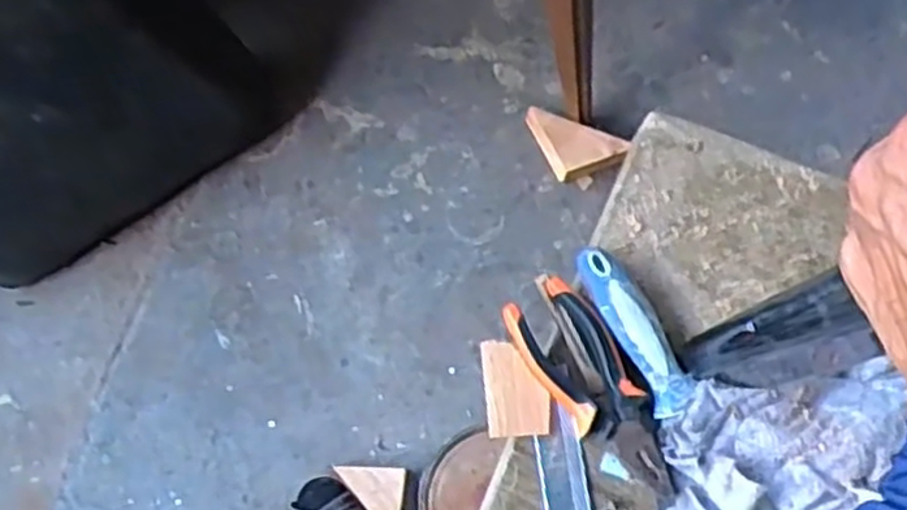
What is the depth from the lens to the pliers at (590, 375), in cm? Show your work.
Opposite edges: (512, 302), (661, 497)
True span across the line of sight ~ 16.2 cm
Span in the image = sqrt((661 - 512)**2 + (497 - 302)**2) = 245 px
Focal length ~ 880 px
Distance = focal length * true span / span in the image = 880 * 16.2 / 245 = 58.2 cm
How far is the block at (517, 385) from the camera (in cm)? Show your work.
Opposite edges: (506, 341), (516, 438)
True span across the line of sight ~ 6.5 cm
Span in the image = sqrt((516 - 506)**2 + (438 - 341)**2) = 98 px
Distance = focal length * true span / span in the image = 880 * 6.5 / 98 = 58.4 cm
